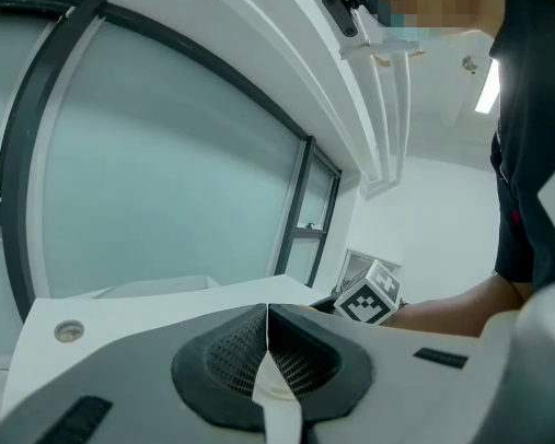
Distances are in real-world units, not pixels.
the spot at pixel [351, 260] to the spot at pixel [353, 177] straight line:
1.5m
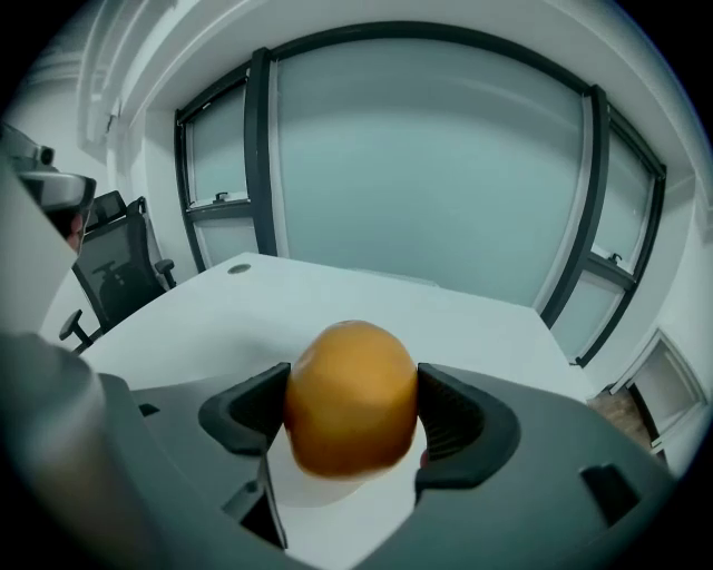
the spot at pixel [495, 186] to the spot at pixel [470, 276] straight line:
0.5m
